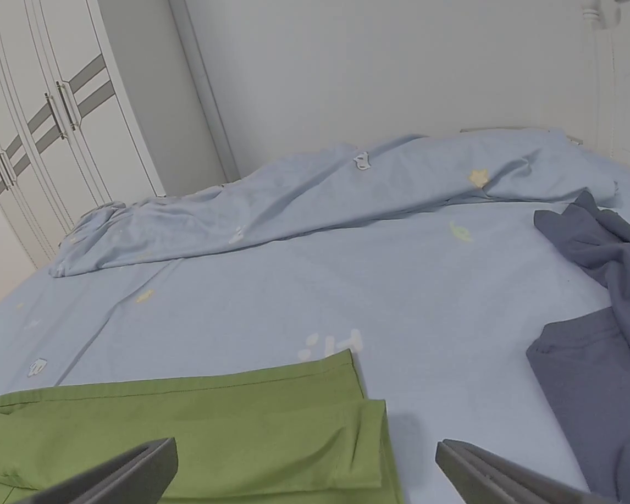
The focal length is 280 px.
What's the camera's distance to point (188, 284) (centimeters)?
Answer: 37.0 cm
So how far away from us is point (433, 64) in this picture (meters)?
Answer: 1.107 m
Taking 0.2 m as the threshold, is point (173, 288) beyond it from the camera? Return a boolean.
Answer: True
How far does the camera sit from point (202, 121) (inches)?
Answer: 54.2 in
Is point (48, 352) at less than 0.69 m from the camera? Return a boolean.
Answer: True
